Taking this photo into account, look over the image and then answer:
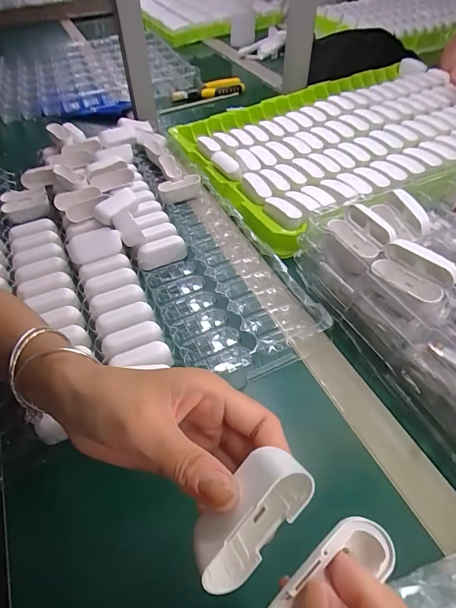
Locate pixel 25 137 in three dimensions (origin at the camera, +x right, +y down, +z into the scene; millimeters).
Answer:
(-447, -364, 817)

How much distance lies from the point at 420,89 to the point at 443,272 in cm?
57.5

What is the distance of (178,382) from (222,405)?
0.027 metres

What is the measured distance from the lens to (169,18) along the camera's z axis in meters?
1.384

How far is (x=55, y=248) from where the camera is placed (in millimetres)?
481

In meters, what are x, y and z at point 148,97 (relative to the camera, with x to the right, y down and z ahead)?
(-0.155, -0.396, 0.736)

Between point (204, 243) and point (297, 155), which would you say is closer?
point (204, 243)

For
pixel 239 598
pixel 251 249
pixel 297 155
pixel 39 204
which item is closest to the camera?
pixel 239 598

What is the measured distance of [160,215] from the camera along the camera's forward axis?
518mm

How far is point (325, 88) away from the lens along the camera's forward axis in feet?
2.594

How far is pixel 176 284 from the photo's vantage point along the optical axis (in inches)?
18.12

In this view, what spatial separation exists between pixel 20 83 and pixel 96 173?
651 millimetres

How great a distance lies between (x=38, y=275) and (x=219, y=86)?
2.184ft

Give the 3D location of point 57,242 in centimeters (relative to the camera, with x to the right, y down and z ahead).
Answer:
(-22.8, -8.1, 48.8)

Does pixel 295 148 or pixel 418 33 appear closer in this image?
pixel 295 148

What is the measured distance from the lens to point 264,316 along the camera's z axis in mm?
421

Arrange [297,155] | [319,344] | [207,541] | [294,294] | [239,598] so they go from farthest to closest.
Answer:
[297,155] → [294,294] → [319,344] → [239,598] → [207,541]

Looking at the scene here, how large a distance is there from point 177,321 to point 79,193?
0.255 m

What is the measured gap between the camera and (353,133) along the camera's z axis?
640 millimetres

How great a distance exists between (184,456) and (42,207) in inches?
19.83

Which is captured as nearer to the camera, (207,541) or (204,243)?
(207,541)

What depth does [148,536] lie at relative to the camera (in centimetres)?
27.9

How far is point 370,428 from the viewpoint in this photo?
0.336 m
